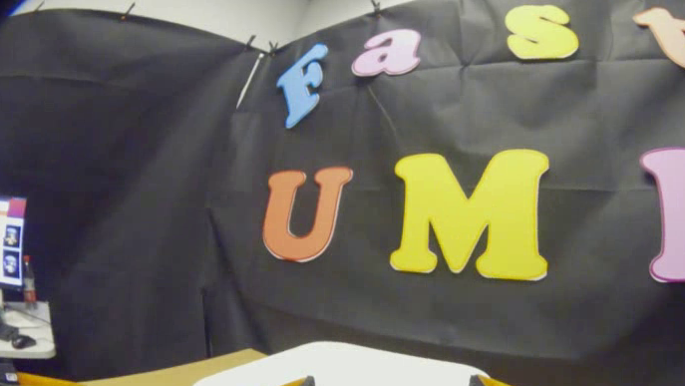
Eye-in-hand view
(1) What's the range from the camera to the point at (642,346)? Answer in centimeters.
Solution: 30.8 centimeters or so.
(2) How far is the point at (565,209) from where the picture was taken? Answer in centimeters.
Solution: The depth is 48.7 centimeters.
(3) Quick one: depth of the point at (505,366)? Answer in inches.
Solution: 18.4 inches, roughly.
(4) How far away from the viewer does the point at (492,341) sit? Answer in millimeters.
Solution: Around 501 millimeters.
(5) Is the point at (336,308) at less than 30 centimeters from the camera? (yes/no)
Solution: no
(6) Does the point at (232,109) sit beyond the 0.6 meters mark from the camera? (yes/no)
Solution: yes
